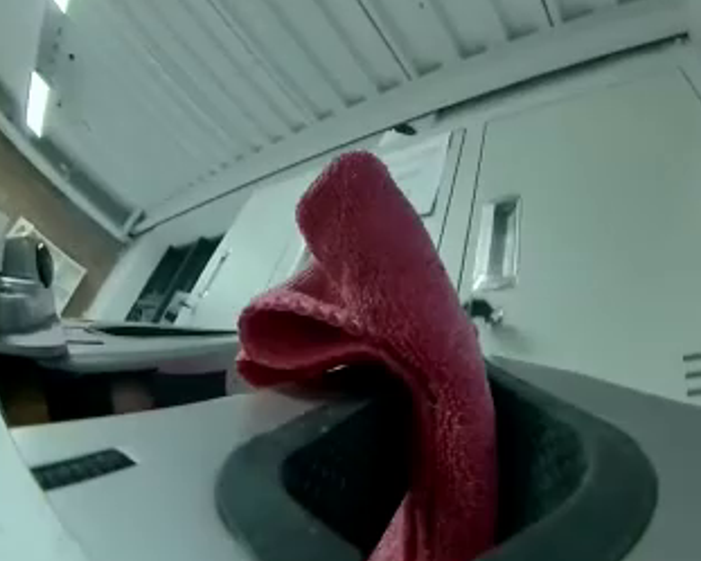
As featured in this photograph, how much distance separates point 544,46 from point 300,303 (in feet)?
4.61

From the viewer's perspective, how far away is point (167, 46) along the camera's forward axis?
5.993 feet

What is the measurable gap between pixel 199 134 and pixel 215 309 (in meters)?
2.43

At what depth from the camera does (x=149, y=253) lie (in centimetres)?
411.3

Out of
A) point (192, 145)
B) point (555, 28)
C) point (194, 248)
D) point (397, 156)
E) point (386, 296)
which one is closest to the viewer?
point (386, 296)

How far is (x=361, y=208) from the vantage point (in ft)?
0.26

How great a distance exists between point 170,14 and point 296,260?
2.09 m

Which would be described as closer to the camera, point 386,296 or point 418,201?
point 386,296

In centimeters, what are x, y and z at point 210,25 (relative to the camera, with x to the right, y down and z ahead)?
(-87.7, -134.2, 158.5)

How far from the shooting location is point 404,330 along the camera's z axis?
78 mm

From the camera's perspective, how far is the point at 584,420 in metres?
0.06

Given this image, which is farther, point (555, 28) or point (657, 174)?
point (555, 28)

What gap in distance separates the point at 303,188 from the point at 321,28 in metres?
1.25

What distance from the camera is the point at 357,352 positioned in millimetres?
83

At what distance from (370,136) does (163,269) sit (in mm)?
3324

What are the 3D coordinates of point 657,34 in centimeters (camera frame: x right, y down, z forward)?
(102.2, -80.8, 64.1)

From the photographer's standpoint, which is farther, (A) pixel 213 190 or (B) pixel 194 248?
(B) pixel 194 248

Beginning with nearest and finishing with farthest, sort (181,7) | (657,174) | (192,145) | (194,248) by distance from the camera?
(657,174) → (181,7) → (192,145) → (194,248)

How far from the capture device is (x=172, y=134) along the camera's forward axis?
8.754 ft

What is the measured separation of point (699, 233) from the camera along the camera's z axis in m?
0.16

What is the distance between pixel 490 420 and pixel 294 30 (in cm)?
188.4

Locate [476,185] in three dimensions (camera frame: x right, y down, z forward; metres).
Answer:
(0.139, -0.104, 0.351)

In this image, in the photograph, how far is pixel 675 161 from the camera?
0.19 meters
